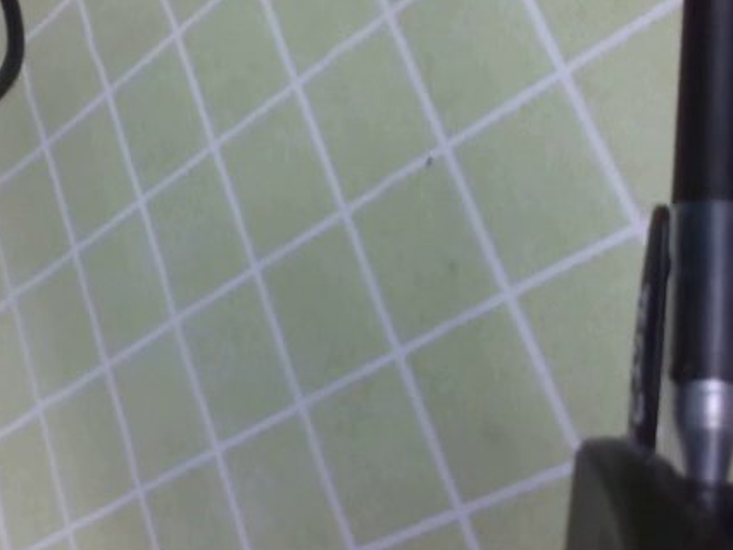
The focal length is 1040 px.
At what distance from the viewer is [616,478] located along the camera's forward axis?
10.2cm

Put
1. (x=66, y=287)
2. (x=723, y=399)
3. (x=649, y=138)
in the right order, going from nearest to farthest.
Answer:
(x=723, y=399) < (x=649, y=138) < (x=66, y=287)

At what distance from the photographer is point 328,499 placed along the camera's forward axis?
0.316 m

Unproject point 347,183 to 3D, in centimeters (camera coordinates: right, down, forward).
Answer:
(-0.6, -2.9, 32.8)

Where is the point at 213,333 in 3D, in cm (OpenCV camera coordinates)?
(-5.2, 2.0, 34.9)

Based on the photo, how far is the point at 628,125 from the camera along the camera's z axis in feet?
0.922

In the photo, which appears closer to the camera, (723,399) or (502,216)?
(723,399)

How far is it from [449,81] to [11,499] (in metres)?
0.227

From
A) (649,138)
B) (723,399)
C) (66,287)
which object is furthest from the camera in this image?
(66,287)

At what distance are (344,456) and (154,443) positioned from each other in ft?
0.263

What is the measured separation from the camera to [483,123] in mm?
304

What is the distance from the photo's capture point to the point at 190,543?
1.126ft

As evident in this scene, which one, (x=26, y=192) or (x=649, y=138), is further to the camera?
(x=26, y=192)

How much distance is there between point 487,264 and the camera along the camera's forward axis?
297mm

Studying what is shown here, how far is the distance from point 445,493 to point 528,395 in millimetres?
36

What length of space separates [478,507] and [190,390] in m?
0.113

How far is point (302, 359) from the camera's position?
327 mm

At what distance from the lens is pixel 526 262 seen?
291mm

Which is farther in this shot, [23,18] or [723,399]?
[23,18]

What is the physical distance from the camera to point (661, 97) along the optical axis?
0.909ft

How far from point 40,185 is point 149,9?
0.268 ft

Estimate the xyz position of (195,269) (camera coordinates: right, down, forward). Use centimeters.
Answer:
(-5.9, -0.2, 35.7)

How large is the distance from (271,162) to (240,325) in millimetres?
55
